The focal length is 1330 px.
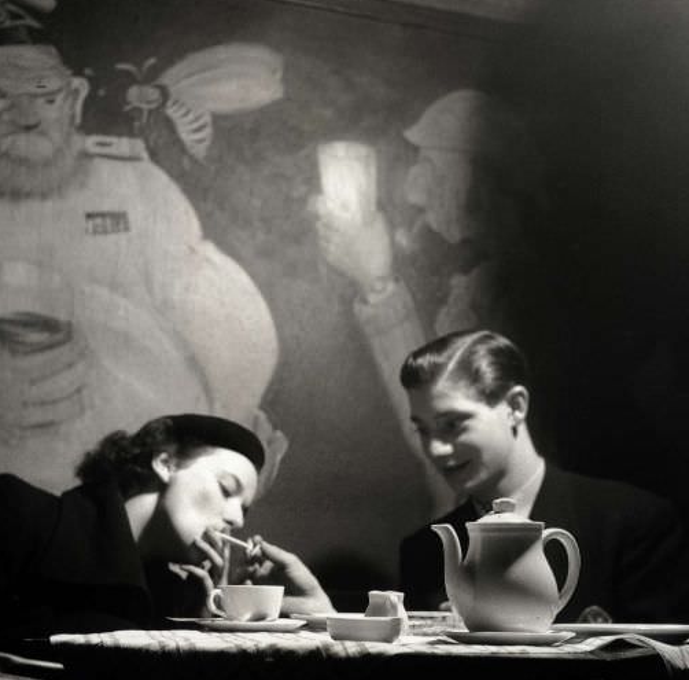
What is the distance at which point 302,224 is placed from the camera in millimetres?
3851

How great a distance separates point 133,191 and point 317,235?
21.5 inches

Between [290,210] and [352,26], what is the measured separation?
61 cm

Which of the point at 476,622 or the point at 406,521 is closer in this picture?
the point at 476,622

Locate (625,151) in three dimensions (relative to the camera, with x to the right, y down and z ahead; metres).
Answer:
(0.89, -0.60, 4.25)

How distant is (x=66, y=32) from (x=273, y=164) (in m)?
0.68

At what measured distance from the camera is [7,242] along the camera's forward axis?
140 inches

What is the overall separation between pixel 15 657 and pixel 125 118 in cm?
148

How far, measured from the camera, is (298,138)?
3.88 m

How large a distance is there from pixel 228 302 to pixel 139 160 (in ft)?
1.54

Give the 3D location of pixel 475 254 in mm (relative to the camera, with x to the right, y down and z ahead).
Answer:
(398, -258, 4049)

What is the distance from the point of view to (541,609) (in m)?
2.10

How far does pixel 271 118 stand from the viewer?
3860 mm

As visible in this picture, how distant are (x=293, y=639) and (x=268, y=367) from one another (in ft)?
5.88

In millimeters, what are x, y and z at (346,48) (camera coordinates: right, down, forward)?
(6, -866, 3972)

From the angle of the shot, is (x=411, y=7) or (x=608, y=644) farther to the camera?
(x=411, y=7)

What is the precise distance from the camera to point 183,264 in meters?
3.71

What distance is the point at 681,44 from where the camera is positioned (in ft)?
14.1

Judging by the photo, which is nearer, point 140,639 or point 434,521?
point 140,639

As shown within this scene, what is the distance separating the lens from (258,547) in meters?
3.65

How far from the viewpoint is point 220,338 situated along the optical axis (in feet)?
12.2
